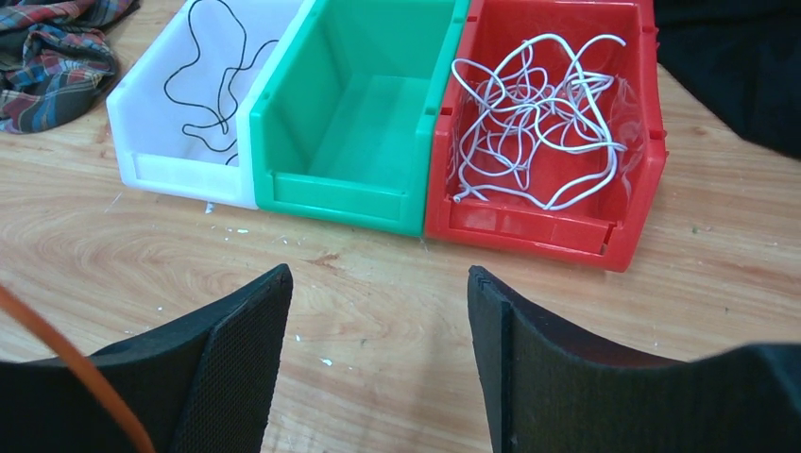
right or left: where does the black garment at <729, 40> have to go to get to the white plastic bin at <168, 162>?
left
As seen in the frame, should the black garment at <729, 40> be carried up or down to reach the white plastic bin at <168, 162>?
down
